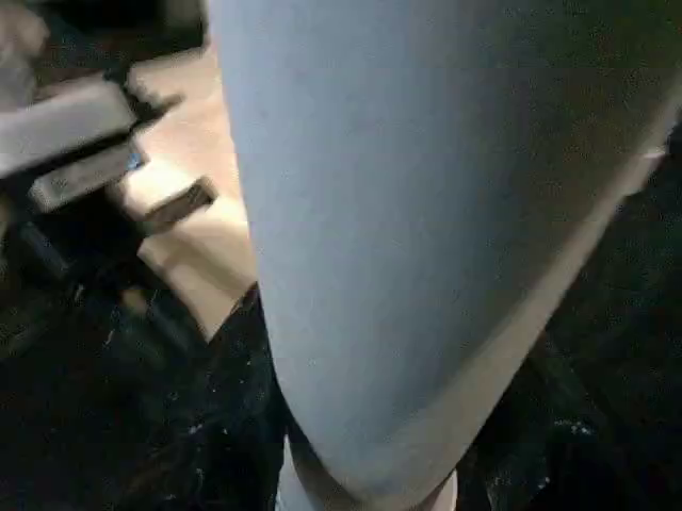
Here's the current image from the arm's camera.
### Camera-to-spot at (208, 376) range? Report lengths in centimeters. Tell me briefly.
Around 6.8 cm.

### From the camera, how far is the spot at (253, 322)? Report lengths in centimeters. Tell me briefly.
Around 7.8 cm.

### Length of the straight line joining the spot at (246, 358) and the spot at (183, 425)? Report lengths in centimeters. Tell me briefly.
1.5 cm or so.

### How far is the spot at (183, 425) from me, looking through this camera? Report lengths in centimeters. Tell me briefly.
Estimated at 6.1 cm.

